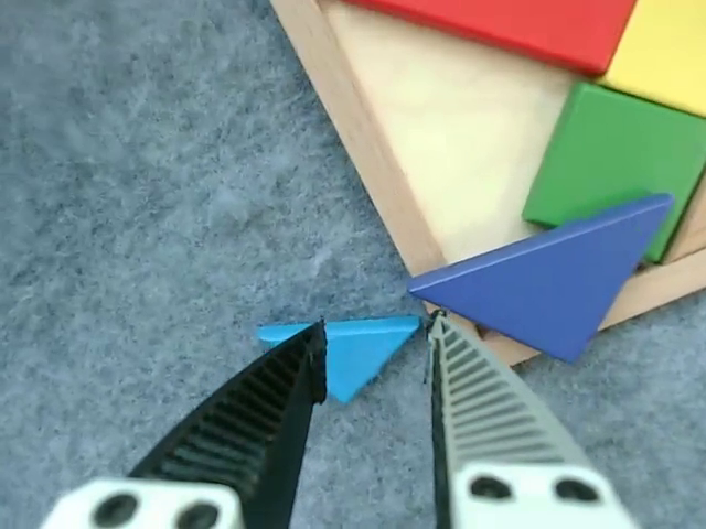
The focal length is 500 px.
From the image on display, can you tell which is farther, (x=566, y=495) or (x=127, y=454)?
(x=127, y=454)

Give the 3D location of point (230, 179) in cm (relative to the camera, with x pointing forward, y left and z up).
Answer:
(14.6, 3.6, 2.5)

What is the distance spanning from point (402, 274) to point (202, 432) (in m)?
0.076

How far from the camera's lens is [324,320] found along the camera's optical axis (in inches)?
6.01

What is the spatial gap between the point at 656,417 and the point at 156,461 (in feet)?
0.451

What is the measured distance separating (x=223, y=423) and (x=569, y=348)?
0.295 feet

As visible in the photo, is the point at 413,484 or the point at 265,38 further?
the point at 413,484

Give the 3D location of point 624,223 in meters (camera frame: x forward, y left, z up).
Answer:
(0.120, -0.065, 0.010)

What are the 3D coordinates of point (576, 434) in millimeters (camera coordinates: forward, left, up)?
(151, -67, -52)

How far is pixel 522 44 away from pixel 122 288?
5.30 inches

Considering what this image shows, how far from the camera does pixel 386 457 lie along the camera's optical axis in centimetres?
16.1

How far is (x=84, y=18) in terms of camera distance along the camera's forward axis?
141 mm

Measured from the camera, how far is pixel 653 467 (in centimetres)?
15.0

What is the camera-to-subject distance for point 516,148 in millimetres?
133

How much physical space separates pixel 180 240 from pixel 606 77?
12.4 centimetres

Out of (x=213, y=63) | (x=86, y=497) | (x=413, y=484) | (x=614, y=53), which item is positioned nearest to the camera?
(x=86, y=497)

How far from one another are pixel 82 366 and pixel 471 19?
0.159 meters

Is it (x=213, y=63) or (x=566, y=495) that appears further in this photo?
(x=213, y=63)

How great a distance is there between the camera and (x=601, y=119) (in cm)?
12.1

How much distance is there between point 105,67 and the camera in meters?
0.144

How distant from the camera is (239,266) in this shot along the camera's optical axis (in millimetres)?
152

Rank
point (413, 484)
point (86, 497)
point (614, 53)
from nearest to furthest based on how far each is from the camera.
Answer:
point (86, 497) → point (614, 53) → point (413, 484)

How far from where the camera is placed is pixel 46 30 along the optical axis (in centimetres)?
14.3
